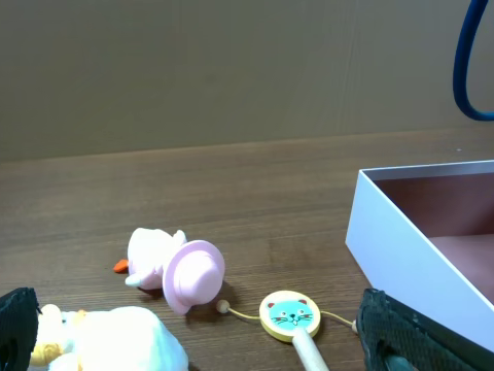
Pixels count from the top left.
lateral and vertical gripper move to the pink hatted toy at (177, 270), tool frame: Left 1.8 centimetres, then down 11.4 centimetres
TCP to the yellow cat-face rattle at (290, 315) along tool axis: 13.3 centimetres
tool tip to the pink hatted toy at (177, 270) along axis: 14.9 centimetres
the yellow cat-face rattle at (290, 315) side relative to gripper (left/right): Right
